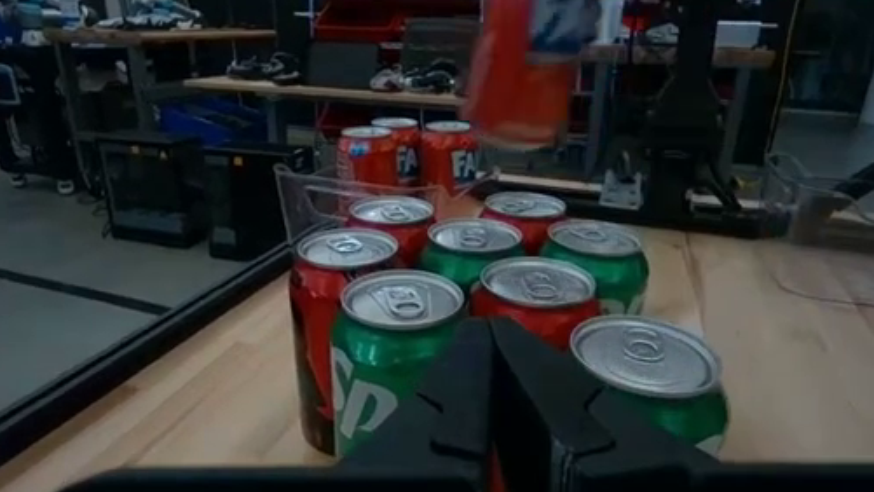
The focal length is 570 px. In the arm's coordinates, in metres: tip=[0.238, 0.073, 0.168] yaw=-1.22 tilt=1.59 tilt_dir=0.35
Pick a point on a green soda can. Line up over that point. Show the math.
Green soda can: pixel (649, 360)
Spot straight below the gripper: below the picture
Error right in the picture: about 0.075 m
Error up in the picture: about 0.091 m
Picture right, in the arm's axes = (cos(yaw), sin(yaw)) = (cos(-1.22), sin(-1.22)) = (0.344, -0.939)
Picture up, in the arm's axes = (-sin(yaw), cos(yaw)) = (0.939, 0.344)
Move = error right * picture right + error up * picture up = 0.075 * (0.344, -0.939) + 0.091 * (0.939, 0.344) = (0.111, -0.039) m
Goal = tip + move = (0.238, 0.073) + (0.111, -0.039) = (0.349, 0.034) m
Length of the move = sqrt(0.111^2 + (-0.039)^2) = 0.118 m
Lined up to begin with (within 0.02 m)? 0.118 >= 0.02, so no
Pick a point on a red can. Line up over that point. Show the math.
Red can: pixel (529, 211)
Spot straight below the gripper: below the picture
Error right in the picture: about 0.055 m
Error up in the picture: about 0.264 m
Picture right, in the arm's axes = (cos(yaw), sin(yaw)) = (cos(-1.22), sin(-1.22)) = (0.344, -0.939)
Picture up, in the arm's axes = (-sin(yaw), cos(yaw)) = (0.939, 0.344)
Move = error right * picture right + error up * picture up = 0.055 * (0.344, -0.939) + 0.264 * (0.939, 0.344) = (0.267, 0.039) m
Goal = tip + move = (0.238, 0.073) + (0.267, 0.039) = (0.505, 0.112) m
Length of the move = sqrt(0.267^2 + 0.039^2) = 0.270 m
Lined up to begin with (within 0.02 m)? 0.270 >= 0.02, so no
